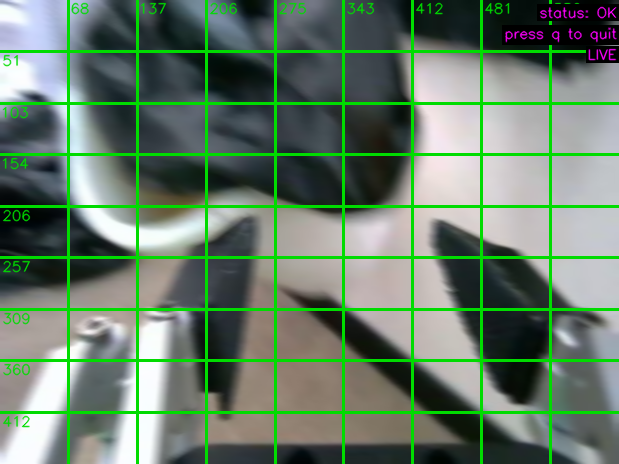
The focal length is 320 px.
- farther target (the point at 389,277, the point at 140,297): the point at 140,297
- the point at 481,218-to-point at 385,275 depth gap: 4.6 in
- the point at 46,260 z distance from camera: 22.8 in
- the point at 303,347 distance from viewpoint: 24.2 in
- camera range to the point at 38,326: 20.5 in
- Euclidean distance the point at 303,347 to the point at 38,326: 18.1 in
